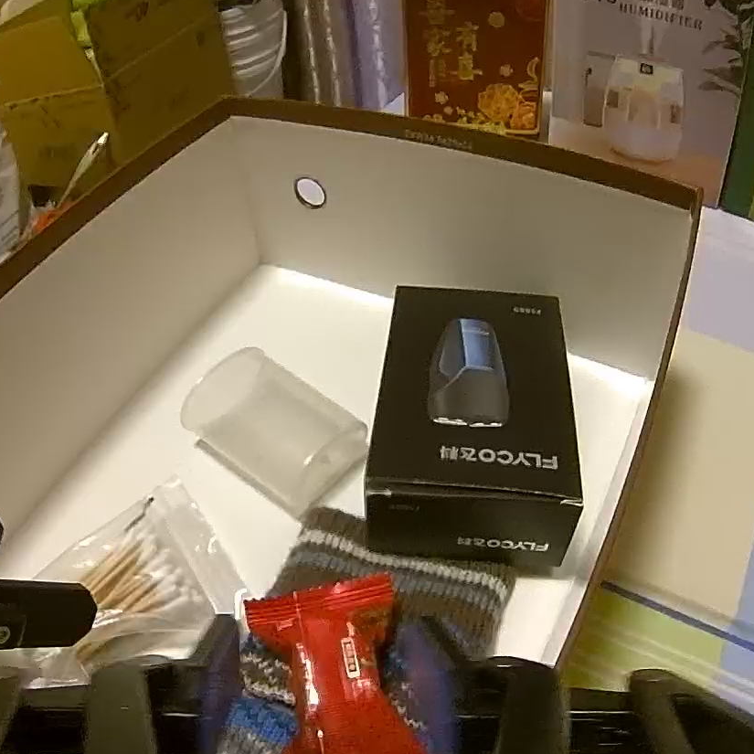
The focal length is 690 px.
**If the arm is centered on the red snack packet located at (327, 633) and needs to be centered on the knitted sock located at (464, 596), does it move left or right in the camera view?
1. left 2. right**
2

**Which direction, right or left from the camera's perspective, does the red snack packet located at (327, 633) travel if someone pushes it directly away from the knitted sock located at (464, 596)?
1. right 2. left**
2

